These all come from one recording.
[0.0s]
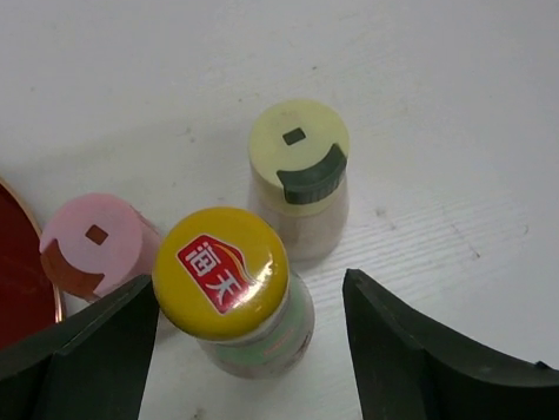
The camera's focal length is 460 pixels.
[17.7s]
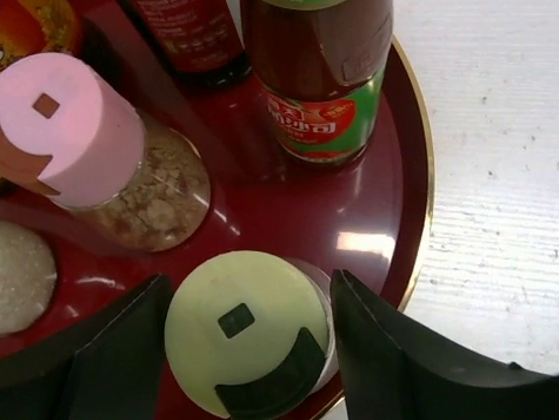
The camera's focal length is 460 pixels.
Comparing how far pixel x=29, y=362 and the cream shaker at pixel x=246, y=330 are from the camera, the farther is the cream shaker at pixel x=246, y=330.
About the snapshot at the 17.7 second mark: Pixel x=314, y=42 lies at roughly 0.137 m from the camera.
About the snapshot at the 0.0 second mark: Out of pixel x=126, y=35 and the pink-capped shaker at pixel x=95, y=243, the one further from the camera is pixel x=126, y=35.
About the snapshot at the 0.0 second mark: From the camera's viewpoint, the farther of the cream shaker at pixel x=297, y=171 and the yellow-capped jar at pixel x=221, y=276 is the cream shaker.
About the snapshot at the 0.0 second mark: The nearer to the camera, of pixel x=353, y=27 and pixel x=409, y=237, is pixel x=409, y=237.
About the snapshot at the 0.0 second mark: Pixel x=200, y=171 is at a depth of 0.324 m.
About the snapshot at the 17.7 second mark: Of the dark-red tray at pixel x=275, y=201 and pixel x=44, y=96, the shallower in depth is pixel x=44, y=96.
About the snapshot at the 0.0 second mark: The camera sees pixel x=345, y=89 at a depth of 0.343 m.
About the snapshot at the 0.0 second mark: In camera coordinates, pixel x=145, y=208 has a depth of 0.317 m.
